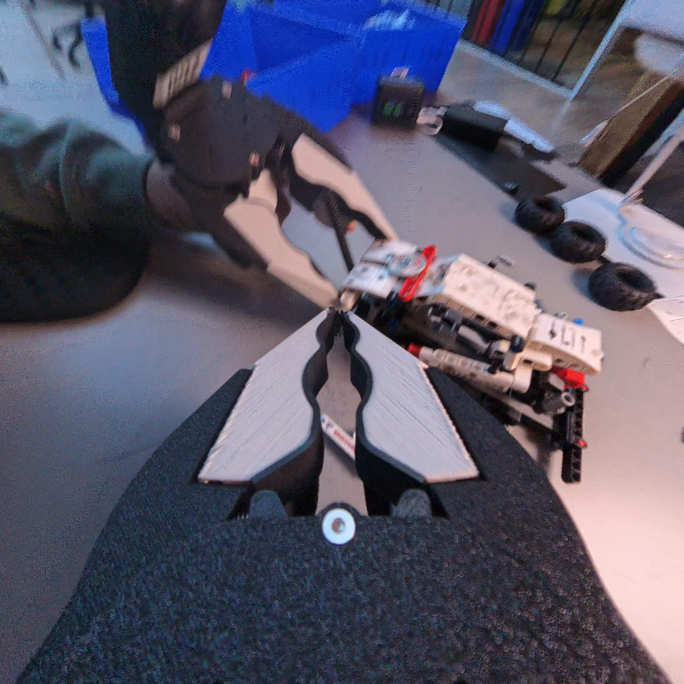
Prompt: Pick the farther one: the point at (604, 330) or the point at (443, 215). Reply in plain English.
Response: As for the point at (604, 330) and the point at (443, 215), the farther away is the point at (443, 215).

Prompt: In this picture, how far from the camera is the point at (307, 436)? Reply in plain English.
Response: The depth at the point at (307, 436) is 2.9 inches.

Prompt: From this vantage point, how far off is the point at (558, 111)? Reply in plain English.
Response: Relative to the camera, the point at (558, 111) sits at a depth of 106.0 inches.

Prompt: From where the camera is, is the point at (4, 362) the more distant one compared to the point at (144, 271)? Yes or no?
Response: no

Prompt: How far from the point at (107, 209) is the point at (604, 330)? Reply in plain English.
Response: The straight-line distance between the point at (604, 330) and the point at (107, 209) is 18.0 inches.

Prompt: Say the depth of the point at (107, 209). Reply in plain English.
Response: Measured from the camera, the point at (107, 209) is 8.9 inches away.

